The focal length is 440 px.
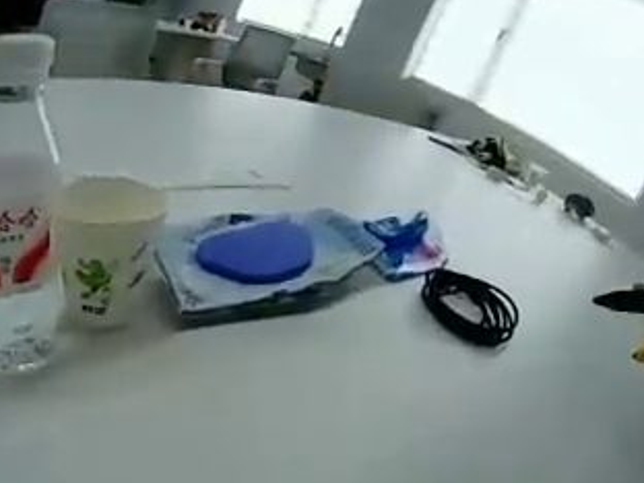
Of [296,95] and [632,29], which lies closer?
[632,29]

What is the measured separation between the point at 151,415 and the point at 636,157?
2.447m

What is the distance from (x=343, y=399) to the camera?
273 mm

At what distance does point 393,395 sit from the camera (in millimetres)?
291

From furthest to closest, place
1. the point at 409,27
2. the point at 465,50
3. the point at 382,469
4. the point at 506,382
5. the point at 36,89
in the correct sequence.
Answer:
the point at 409,27 > the point at 465,50 > the point at 506,382 > the point at 382,469 > the point at 36,89

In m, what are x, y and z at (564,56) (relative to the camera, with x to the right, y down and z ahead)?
(1.348, -1.140, 2.086)

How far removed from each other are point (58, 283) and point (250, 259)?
173mm

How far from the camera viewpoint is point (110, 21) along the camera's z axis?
1.304 meters

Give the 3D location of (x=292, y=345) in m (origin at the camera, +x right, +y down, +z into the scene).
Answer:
(-0.022, 0.074, 0.303)

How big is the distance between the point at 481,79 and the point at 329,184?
2278 millimetres

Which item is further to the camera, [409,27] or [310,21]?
[310,21]

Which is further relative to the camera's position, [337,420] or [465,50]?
[465,50]

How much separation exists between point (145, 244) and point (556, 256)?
2.635 ft

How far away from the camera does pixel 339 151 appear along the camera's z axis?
33.67 inches

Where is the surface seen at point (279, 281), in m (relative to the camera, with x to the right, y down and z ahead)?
(-0.034, 0.032, 0.352)

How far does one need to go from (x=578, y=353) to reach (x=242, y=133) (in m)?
0.634

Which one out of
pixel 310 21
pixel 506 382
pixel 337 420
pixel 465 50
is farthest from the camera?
pixel 310 21

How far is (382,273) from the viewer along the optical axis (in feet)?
1.460

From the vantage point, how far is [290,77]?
3239 mm

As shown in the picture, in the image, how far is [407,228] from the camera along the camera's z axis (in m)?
0.511

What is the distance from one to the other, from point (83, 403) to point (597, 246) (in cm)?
134.8

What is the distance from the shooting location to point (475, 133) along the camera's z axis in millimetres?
2484

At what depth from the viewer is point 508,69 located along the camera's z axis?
2346 mm
